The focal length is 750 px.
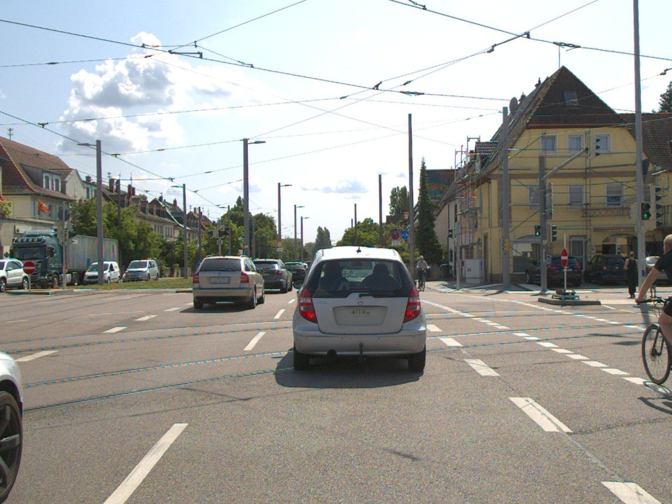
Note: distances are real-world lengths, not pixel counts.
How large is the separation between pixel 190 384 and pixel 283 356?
274 centimetres

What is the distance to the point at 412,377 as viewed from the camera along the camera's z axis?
9330mm

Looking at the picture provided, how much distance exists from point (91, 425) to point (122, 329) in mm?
9523

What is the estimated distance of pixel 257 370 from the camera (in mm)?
9766

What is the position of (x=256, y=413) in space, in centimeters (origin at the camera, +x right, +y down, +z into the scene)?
(-76, 147, 715)

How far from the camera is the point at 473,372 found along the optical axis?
9.78m

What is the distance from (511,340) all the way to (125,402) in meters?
7.81

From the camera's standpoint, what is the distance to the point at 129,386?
8.59 metres

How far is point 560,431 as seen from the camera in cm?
650

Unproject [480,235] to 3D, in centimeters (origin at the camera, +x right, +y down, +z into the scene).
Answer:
(933, -100, 4808)

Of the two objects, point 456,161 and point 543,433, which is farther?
point 456,161

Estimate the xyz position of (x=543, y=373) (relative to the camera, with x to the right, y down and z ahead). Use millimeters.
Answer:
(2702, 1511, 9673)

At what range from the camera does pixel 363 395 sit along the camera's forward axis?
813 centimetres

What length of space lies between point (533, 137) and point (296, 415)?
1578 inches

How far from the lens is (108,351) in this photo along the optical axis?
12105 mm

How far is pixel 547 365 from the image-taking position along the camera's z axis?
34.4ft

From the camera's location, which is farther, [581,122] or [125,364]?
[581,122]

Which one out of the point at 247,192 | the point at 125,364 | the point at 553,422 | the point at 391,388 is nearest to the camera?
the point at 553,422

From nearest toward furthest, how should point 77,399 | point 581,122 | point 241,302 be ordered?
point 77,399 → point 241,302 → point 581,122

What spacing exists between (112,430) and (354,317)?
352 centimetres

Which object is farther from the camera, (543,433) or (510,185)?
(510,185)

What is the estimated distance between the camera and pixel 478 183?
154 feet

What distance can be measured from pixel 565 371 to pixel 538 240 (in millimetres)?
34935
